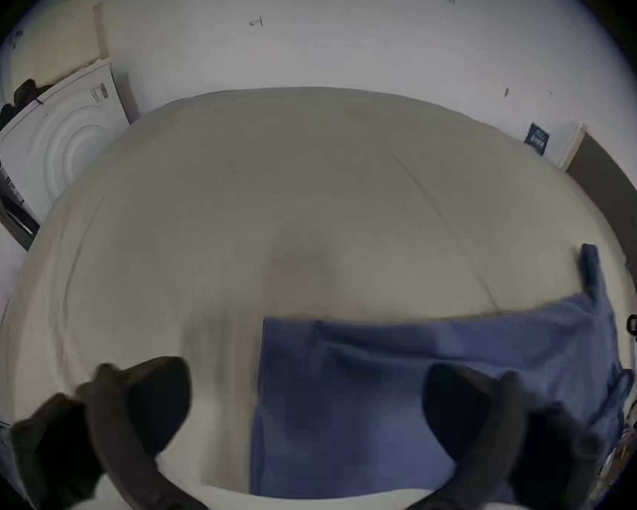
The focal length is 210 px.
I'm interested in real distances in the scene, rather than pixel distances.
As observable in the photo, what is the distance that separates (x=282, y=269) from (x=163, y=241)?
12.3 cm

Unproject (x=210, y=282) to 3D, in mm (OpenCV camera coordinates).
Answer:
(-81, 20, 144)

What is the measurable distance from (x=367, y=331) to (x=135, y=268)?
0.207 meters

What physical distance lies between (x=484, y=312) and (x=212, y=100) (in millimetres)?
783

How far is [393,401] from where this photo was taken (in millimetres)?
101

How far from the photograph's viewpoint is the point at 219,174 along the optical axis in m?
0.226

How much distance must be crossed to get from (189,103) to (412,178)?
0.750 metres

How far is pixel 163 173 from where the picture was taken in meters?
0.236

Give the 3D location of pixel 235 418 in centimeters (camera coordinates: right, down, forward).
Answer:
(-4.8, 9.7, 9.3)

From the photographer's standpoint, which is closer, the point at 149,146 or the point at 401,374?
the point at 401,374

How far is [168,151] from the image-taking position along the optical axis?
0.913 ft

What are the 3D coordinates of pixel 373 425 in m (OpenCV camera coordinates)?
(0.033, 0.097, 0.092)

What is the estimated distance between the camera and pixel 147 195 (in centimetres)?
20.9

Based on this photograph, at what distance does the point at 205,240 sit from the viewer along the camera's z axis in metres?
0.167

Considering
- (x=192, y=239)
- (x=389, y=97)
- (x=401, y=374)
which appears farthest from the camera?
(x=389, y=97)

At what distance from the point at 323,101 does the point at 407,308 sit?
0.503 metres

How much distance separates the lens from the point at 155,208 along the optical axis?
193 millimetres

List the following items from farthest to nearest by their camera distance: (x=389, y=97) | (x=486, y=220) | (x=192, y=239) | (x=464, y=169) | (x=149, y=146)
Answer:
(x=389, y=97)
(x=149, y=146)
(x=464, y=169)
(x=486, y=220)
(x=192, y=239)

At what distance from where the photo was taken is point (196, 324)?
0.125 meters

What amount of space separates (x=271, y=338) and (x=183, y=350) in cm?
6.4

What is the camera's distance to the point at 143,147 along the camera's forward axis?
1.018 ft

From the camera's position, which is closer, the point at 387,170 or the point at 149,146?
the point at 387,170
